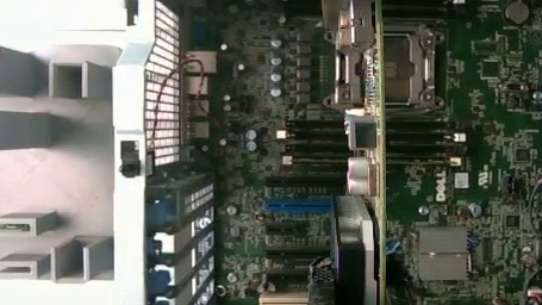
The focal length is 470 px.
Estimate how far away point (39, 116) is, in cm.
39.7
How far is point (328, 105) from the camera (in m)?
0.397
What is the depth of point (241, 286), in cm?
40.3
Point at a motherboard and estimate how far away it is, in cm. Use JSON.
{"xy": [442, 103], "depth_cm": 40.3}
